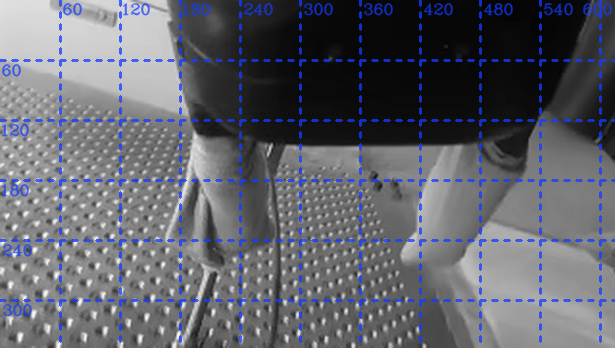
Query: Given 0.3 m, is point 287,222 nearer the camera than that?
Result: No
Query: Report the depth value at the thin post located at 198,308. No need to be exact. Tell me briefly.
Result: Estimated at 0.34 m.
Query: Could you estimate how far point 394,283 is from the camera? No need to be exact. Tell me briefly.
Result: Depth: 0.51 m.
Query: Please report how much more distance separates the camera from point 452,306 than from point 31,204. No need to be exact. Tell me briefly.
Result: Around 0.08 m deeper.
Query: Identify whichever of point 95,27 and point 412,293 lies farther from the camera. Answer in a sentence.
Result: Point 95,27 sits farther back.
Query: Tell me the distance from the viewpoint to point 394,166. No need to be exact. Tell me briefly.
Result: Roughly 0.82 m.
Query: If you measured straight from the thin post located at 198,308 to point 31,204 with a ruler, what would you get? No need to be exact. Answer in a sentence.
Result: They're about 0.17 m apart.
